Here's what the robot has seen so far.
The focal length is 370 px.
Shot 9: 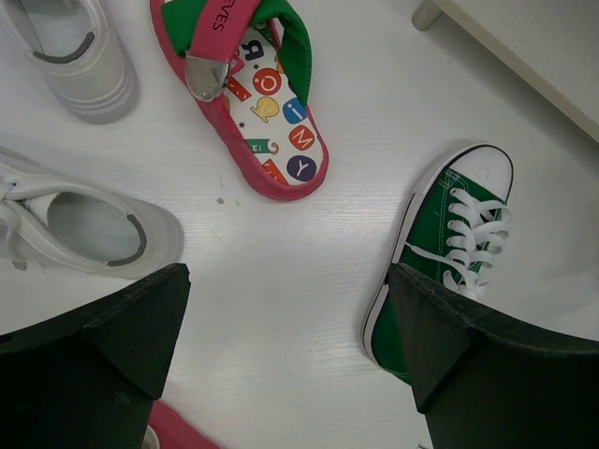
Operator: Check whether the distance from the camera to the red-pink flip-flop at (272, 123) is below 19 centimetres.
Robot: No.
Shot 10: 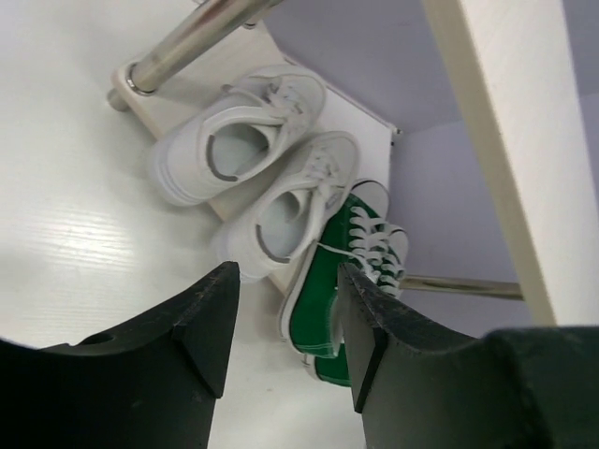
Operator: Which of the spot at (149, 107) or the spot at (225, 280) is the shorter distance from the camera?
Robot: spot at (225, 280)
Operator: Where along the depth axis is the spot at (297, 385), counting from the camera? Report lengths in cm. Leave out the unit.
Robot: 54.9
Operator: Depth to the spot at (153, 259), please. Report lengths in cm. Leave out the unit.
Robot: 40.1
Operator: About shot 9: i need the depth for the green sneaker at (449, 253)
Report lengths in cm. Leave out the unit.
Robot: 33.2
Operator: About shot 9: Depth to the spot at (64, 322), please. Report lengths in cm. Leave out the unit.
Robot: 8.7
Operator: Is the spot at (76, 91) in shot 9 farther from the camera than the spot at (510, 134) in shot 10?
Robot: Yes.
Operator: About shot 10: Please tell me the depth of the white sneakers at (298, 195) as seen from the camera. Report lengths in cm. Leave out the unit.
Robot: 36.5
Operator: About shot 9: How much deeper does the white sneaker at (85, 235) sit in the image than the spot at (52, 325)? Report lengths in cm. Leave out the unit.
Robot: 24.0
